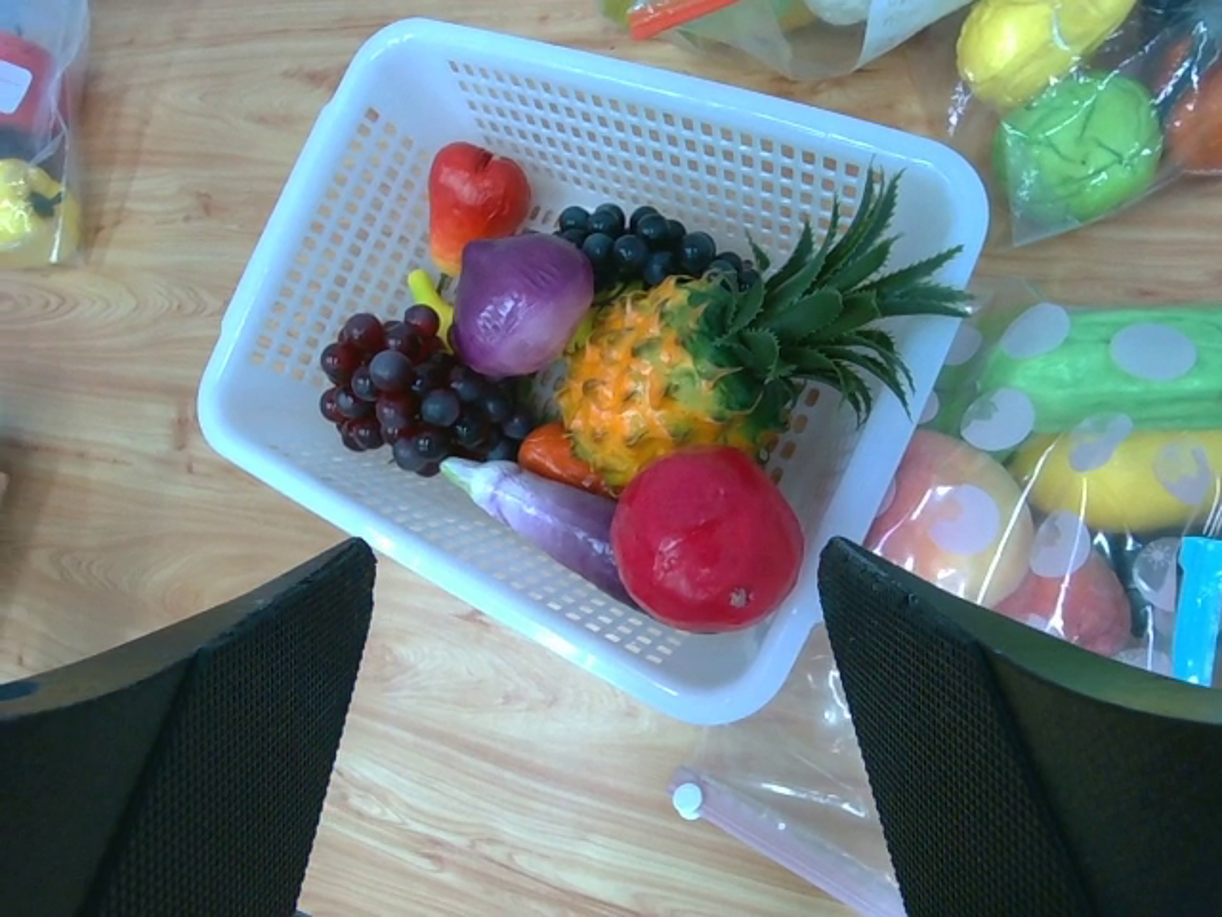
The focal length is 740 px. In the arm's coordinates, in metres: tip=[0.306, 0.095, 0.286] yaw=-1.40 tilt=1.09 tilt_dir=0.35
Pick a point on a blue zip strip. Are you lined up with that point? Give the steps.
Blue zip strip: pixel (1198, 614)
Spot straight below the gripper: (710, 576)
Error right in the picture ~ 0.170 m
Error up in the picture ~ -0.014 m
Picture right, in the arm's axes = (cos(yaw), sin(yaw)) = (cos(-1.40), sin(-1.40)) = (0.170, -0.985)
Picture up, in the arm's axes = (-sin(yaw), cos(yaw)) = (0.985, 0.170)
Move = error right * picture right + error up * picture up = 0.170 * (0.170, -0.985) + (-0.014) * (0.985, 0.170) = (0.015, -0.170) m
Goal = tip + move = (0.306, 0.095) + (0.015, -0.170) = (0.321, -0.075) m
Distance to move = sqrt(0.015**2 + (-0.170)**2) = 0.171 m
Lined up (within 0.02 m)? 0.171 >= 0.02, so no
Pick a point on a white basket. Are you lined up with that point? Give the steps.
White basket: pixel (325, 306)
Spot straight below the gripper: (710, 576)
Error right in the picture ~ -0.241 m
Error up in the picture ~ 0.162 m
Picture right, in the arm's axes = (cos(yaw), sin(yaw)) = (cos(-1.40), sin(-1.40)) = (0.170, -0.985)
Picture up, in the arm's axes = (-sin(yaw), cos(yaw)) = (0.985, 0.170)
Move = error right * picture right + error up * picture up = -0.241 * (0.170, -0.985) + 0.162 * (0.985, 0.170) = (0.119, 0.265) m
Goal = tip + move = (0.306, 0.095) + (0.119, 0.265) = (0.425, 0.360) m
Distance to move = sqrt(0.119**2 + 0.265**2) = 0.290 m
Lined up (within 0.02 m)? 0.290 >= 0.02, so no
